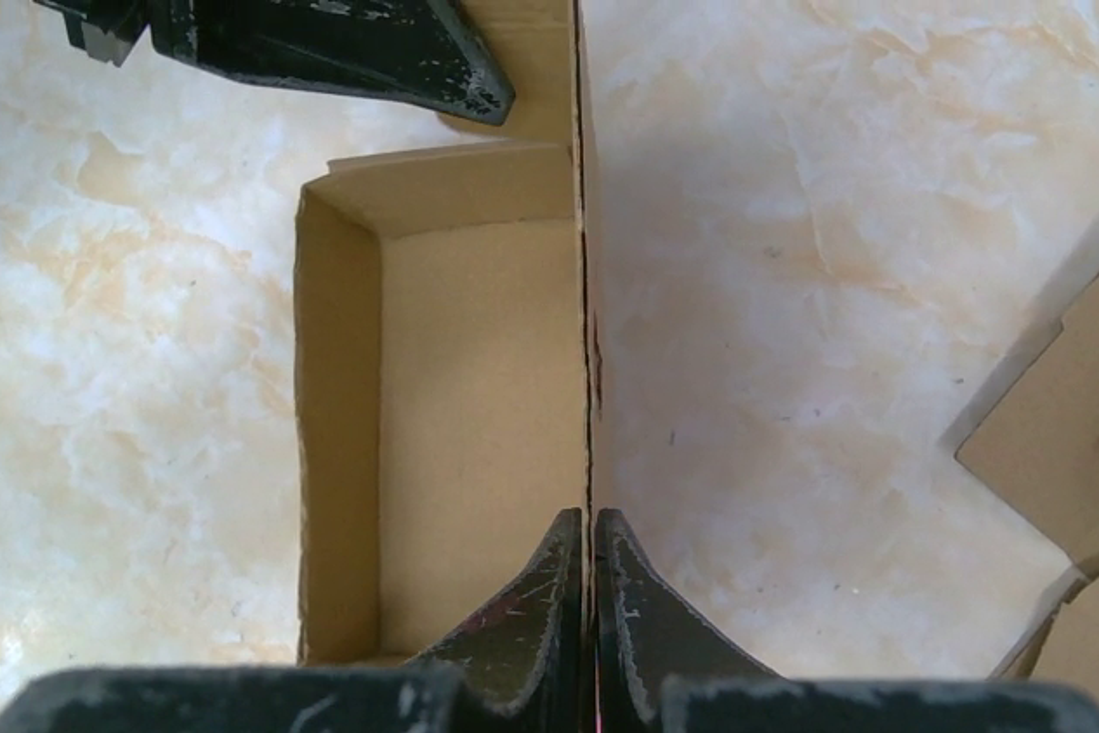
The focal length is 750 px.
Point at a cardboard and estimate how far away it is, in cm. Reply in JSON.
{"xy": [441, 259], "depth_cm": 30.5}
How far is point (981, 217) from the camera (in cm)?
29.2
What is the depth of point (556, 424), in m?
0.293
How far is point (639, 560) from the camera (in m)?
0.116
